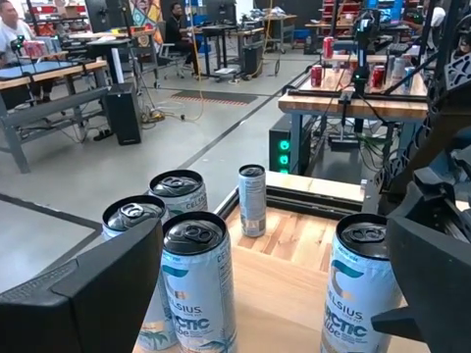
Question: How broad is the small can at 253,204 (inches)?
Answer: 2.2 in

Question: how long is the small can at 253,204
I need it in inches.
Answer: 6.4 in

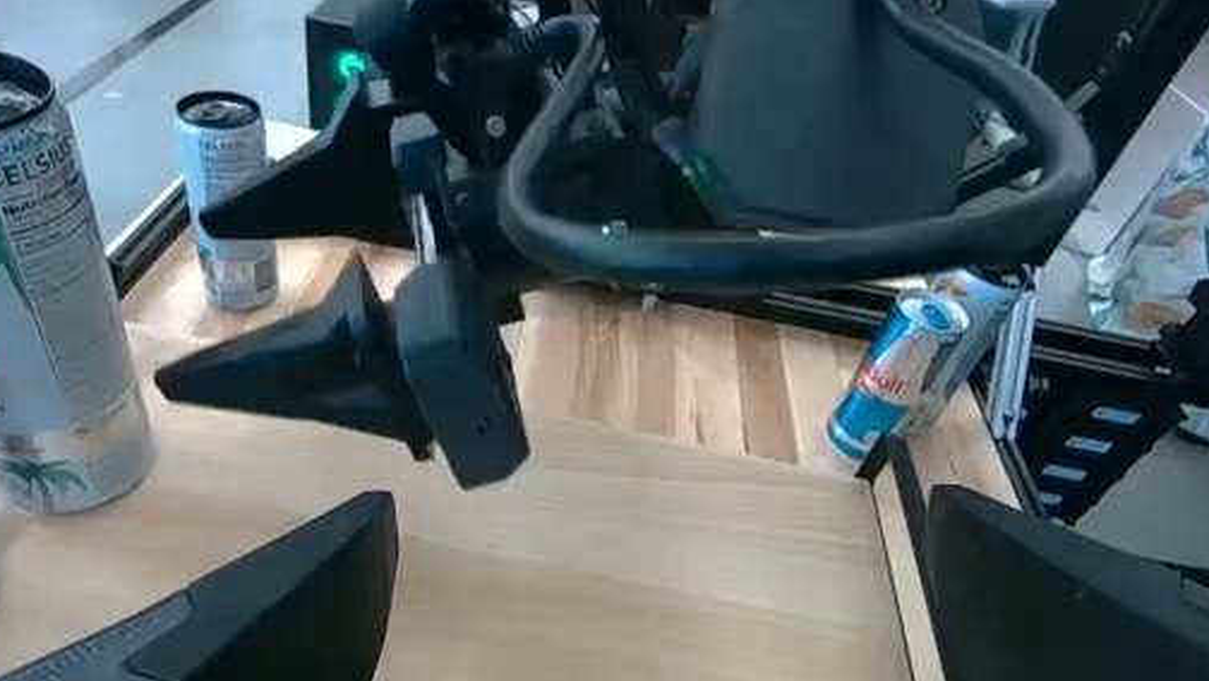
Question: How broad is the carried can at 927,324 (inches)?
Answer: 1.9 in

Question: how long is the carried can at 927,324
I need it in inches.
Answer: 5.6 in

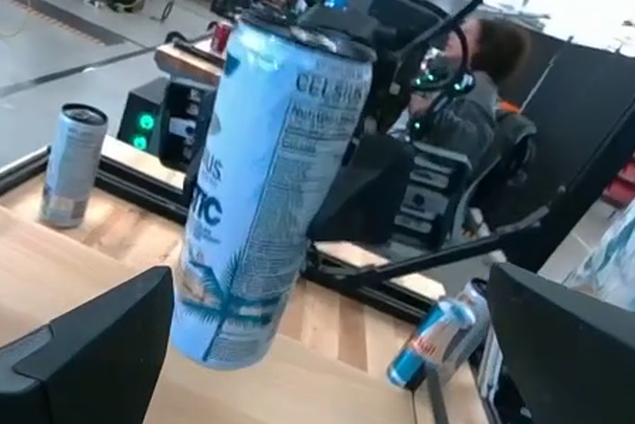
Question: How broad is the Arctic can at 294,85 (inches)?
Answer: 2.0 in

